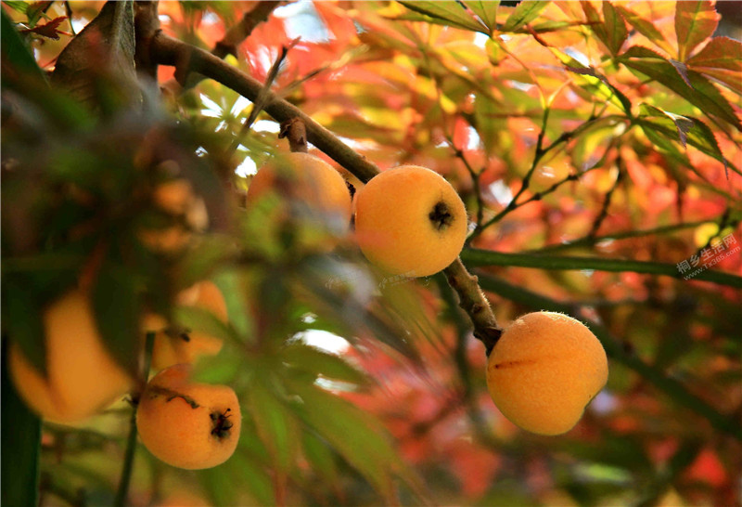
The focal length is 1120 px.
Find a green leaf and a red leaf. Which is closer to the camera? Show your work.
Green leaf: at (350, 435), depth ≈ 34.6 cm
Red leaf: at (47, 29), depth ≈ 41.4 cm
Depths: 34.6 < 41.4
Closer: green leaf
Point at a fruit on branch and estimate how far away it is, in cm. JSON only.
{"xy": [69, 365], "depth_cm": 31.2}
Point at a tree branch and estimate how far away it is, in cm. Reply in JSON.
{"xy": [323, 143], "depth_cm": 39.8}
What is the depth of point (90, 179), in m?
0.276
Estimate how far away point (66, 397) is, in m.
0.317
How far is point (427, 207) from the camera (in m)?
0.374
